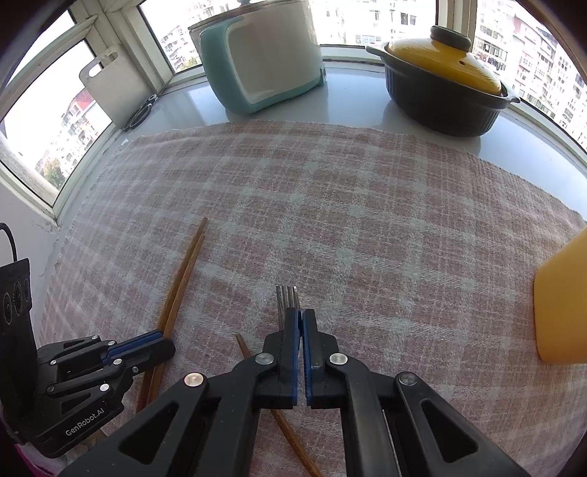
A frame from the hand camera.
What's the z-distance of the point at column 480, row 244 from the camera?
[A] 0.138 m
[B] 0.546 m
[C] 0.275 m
[A] 0.138 m
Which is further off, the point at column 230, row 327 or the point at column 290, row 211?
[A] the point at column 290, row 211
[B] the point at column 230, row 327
[A] the point at column 290, row 211
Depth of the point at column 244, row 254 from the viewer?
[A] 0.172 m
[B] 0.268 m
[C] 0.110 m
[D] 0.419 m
[A] 0.172 m
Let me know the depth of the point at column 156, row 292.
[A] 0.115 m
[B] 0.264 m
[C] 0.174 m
[C] 0.174 m
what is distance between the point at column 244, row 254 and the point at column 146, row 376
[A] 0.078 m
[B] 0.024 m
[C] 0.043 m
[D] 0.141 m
[D] 0.141 m
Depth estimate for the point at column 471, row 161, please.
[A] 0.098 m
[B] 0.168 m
[B] 0.168 m
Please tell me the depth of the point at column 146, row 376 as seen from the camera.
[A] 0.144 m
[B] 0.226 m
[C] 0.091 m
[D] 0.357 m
[A] 0.144 m
